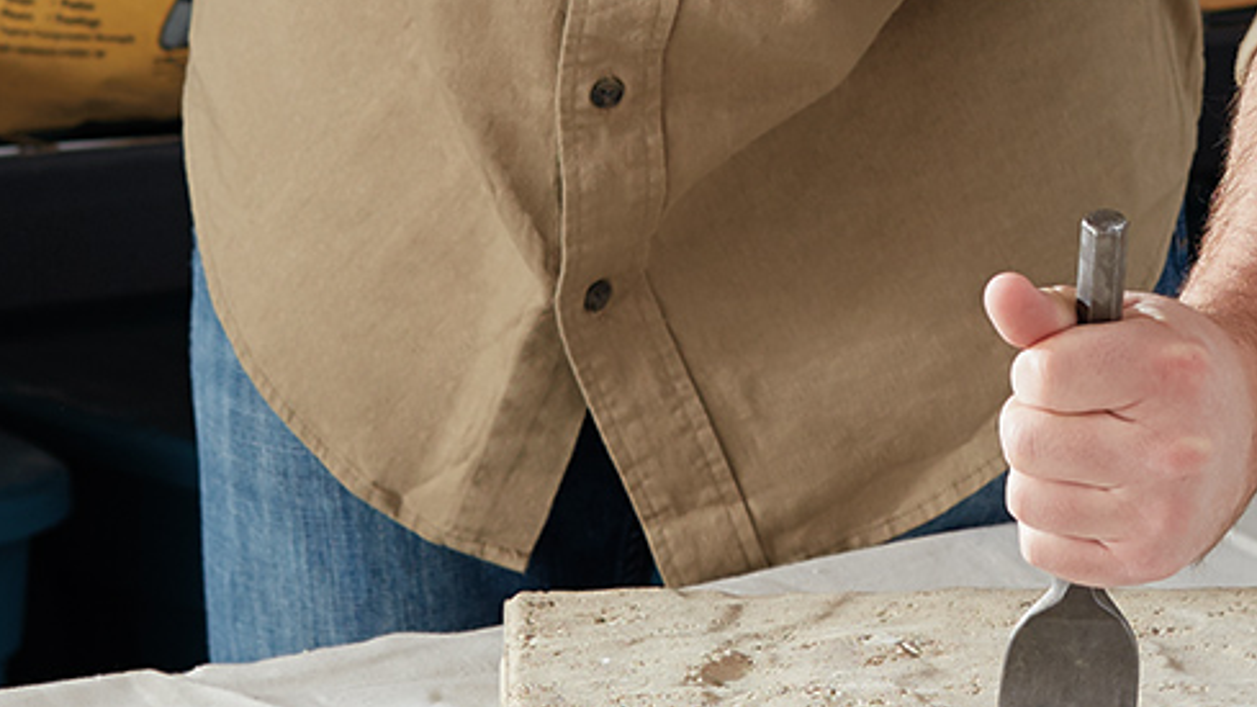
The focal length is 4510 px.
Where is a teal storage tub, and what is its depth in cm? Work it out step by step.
Pixel: (109, 466)
Endpoints: (39, 322), (155, 669)
Size in the image = √((155 − 39)² + (669 − 322)²) = 366 px
Actual size ≈ 18.5 cm
Depth = focal length × actual size / size in the image = 4510 × 18.5 / 366 = 228.0 cm
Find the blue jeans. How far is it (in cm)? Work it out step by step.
Pixel: (374, 559)
Endpoints: (209, 536), (1006, 518)
Size in the image = √((1006 − 209)² + (536 − 518)²) = 797 px
Actual size ≈ 31.3 cm
Depth = focal length × actual size / size in the image = 4510 × 31.3 / 797 = 177.1 cm
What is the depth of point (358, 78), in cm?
172.4
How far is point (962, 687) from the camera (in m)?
1.53
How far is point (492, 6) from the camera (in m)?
1.69
